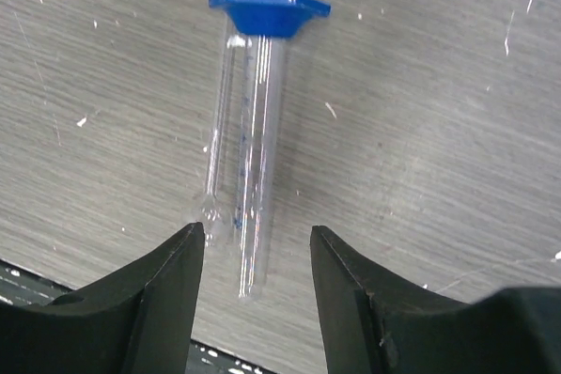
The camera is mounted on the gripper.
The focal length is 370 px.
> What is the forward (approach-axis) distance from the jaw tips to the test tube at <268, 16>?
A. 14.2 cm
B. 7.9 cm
B
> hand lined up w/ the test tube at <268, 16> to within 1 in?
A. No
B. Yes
A
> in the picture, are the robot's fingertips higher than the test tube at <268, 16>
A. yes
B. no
B
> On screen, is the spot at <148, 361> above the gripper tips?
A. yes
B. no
B
